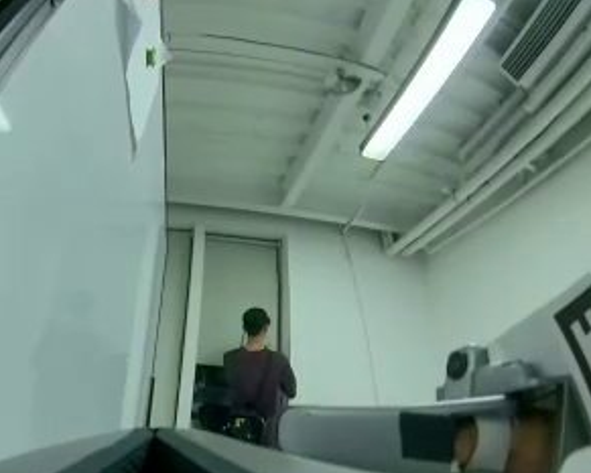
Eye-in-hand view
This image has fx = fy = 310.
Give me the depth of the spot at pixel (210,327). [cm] Roughly 202.0 cm.
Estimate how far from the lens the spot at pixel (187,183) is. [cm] Roughly 229.5 cm.
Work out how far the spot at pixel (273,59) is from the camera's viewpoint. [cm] Roughly 155.3 cm.
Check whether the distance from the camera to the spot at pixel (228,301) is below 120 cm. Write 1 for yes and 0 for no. 0
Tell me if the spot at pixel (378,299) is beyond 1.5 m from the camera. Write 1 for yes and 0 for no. 1
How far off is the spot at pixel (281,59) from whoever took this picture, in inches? Roughly 61.3 in.
